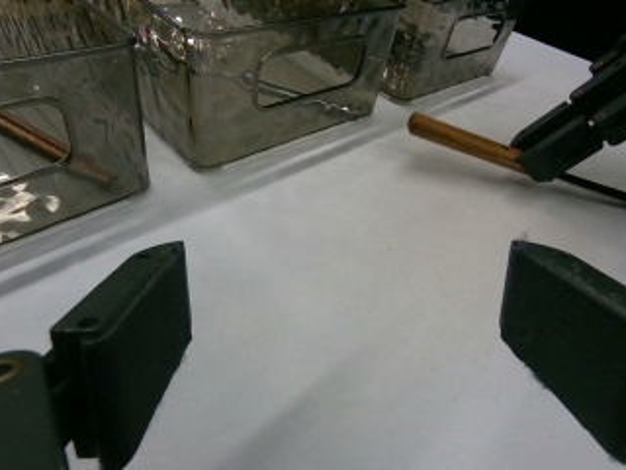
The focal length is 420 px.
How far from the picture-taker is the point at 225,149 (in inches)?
9.17

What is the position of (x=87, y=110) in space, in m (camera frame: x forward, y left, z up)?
(0.168, 0.090, 0.050)

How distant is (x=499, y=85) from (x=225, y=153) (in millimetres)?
295

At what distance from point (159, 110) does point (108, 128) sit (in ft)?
0.204

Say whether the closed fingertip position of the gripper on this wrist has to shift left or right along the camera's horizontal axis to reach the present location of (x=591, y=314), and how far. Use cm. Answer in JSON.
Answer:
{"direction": "right", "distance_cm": 3.7}

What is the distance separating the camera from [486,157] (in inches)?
10.64

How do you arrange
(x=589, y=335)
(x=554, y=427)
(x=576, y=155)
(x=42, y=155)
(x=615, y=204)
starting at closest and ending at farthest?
(x=589, y=335) < (x=554, y=427) < (x=42, y=155) < (x=576, y=155) < (x=615, y=204)

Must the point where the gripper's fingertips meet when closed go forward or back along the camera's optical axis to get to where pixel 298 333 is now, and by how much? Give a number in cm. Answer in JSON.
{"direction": "forward", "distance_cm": 5.7}

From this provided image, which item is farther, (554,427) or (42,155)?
(42,155)

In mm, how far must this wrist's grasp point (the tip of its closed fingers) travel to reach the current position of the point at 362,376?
68

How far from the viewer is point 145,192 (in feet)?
0.709

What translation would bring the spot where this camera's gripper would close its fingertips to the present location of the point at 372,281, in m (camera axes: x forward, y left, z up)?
(0.084, -0.018, -0.015)

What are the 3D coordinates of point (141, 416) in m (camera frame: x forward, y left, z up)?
(0.073, 0.030, -0.032)

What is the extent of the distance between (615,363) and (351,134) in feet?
0.790

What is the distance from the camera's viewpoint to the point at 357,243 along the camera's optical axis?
0.699ft

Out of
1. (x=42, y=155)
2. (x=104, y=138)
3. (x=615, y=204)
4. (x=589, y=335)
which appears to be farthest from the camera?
(x=615, y=204)

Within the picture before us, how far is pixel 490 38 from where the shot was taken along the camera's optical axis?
36.2 cm

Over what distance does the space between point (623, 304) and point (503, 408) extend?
0.355ft

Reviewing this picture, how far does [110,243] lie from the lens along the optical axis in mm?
189

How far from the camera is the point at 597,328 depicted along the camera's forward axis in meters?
0.071

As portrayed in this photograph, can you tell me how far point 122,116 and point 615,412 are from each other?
191mm

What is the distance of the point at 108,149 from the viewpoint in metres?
0.186

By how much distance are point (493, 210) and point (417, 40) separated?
0.138 m

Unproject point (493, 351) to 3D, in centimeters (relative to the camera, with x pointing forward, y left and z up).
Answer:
(17.8, -7.6, -4.9)

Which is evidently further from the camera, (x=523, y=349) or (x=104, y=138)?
(x=104, y=138)

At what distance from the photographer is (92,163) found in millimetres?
184
